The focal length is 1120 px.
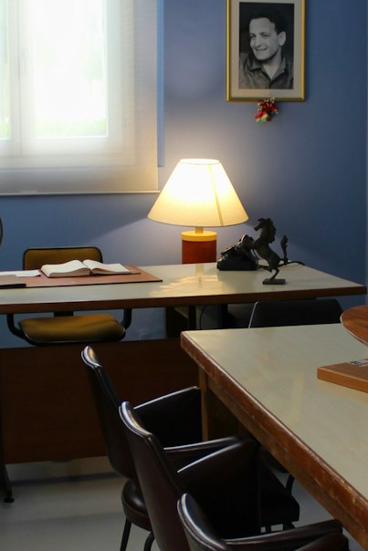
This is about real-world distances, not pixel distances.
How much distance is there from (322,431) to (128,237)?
12.1 ft

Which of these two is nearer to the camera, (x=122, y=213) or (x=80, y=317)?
(x=80, y=317)

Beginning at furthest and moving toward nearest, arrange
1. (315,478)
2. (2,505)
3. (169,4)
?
(169,4)
(2,505)
(315,478)

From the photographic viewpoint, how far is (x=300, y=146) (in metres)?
5.98

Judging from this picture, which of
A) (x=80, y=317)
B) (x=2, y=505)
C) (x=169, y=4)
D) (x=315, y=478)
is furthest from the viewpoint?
(x=169, y=4)

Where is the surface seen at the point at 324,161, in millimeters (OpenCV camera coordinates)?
(755, -609, 6010)

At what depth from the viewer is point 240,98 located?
5859mm

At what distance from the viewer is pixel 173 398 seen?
128 inches

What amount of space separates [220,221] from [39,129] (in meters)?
1.26

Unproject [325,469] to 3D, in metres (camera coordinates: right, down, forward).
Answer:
(0.25, 0.35, 2.00)

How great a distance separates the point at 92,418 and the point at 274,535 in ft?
7.01

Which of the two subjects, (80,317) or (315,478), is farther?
(80,317)

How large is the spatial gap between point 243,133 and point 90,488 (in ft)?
7.70

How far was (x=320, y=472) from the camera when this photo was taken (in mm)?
2014

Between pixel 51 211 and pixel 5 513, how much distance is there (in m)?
2.08

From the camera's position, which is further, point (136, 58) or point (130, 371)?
point (136, 58)

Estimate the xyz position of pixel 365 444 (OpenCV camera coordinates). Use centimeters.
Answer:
(35, 32, 212)

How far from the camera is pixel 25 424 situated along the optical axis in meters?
4.16

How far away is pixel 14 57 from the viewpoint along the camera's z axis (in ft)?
18.4

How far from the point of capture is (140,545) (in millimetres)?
3667

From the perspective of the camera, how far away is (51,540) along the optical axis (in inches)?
148

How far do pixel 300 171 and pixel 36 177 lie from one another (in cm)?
140

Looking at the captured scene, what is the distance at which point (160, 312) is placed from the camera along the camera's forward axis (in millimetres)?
5928
